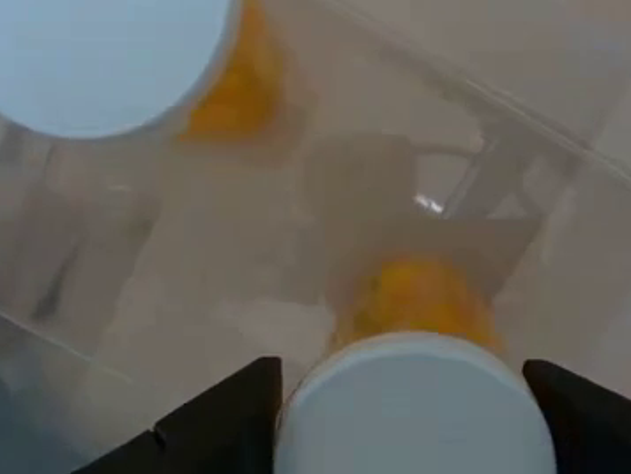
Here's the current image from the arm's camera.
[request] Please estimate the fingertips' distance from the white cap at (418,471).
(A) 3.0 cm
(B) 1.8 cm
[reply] A
